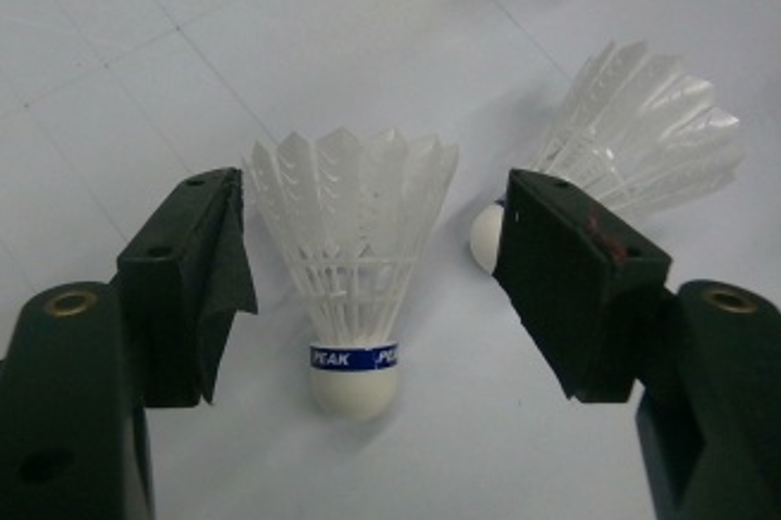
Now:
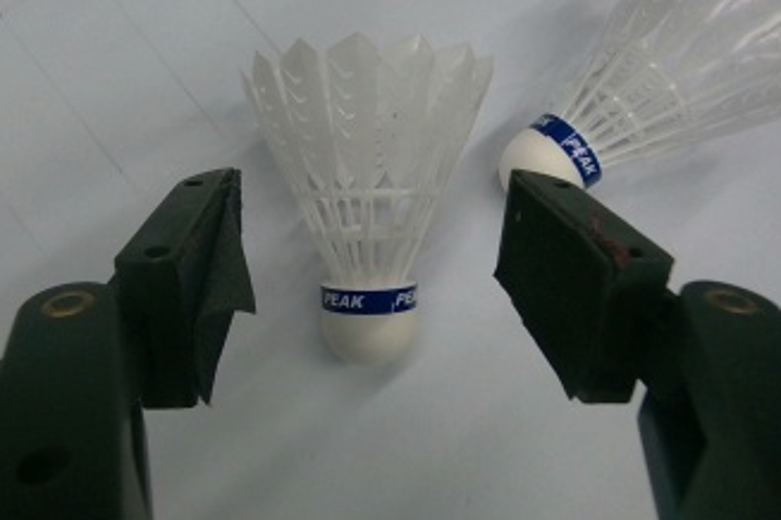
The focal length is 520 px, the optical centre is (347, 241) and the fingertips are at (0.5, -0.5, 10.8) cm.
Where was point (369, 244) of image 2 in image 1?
[354, 307]
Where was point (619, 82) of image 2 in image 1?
[571, 163]
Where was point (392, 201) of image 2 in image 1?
[374, 269]
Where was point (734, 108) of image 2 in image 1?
[666, 187]
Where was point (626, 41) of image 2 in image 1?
[573, 130]
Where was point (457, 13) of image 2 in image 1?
[428, 106]
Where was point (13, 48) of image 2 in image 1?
[36, 135]
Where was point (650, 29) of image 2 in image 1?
[591, 121]
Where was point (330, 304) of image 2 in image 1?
[319, 362]
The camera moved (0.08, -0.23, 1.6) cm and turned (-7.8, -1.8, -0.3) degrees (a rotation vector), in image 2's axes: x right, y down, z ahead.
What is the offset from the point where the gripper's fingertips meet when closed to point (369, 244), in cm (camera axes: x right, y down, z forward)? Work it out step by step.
Same point in image 1: (354, 307)
Lens distortion: small
Corrected for the turn = (354, 307) rotated by (7.8, 1.8, 0.3) degrees = (370, 236)
Parallax in y = 236 - 244 = -8 px, too small to triangulate
Depth ~ 12.5 cm
Right of the camera = (x - centre x) * depth / focal length = (369 - 347) * 12.5 / 520 = 0.5 cm
Down from the camera = (y - centre y) * depth / focal length = (244 - 241) * 12.5 / 520 = 0.1 cm
From the fingertips = (right, down, depth) - fingertips = (0.5, 0.1, 12.5) - (0.5, -0.5, 10.8) = (0.0, 0.6, 1.7) cm
If I closed now, would that point be between the fingertips? maybe
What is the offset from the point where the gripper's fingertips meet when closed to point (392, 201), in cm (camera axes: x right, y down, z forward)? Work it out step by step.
Same point in image 1: (374, 269)
Lens distortion: small
Corrected for the turn = (374, 269) rotated by (7.8, 1.8, 0.3) degrees = (391, 198)
Parallax in y = 198 - 201 = -3 px, too small to triangulate
Depth ~ 12.2 cm
Right of the camera = (x - centre x) * depth / focal length = (392 - 347) * 12.2 / 520 = 1.1 cm
Down from the camera = (y - centre y) * depth / focal length = (201 - 241) * 12.2 / 520 = -0.9 cm
From the fingertips = (right, down, depth) - fingertips = (1.1, -0.9, 12.2) - (0.5, -0.5, 10.8) = (0.6, -0.4, 1.4) cm
If I closed now, would that point be between the fingertips? no
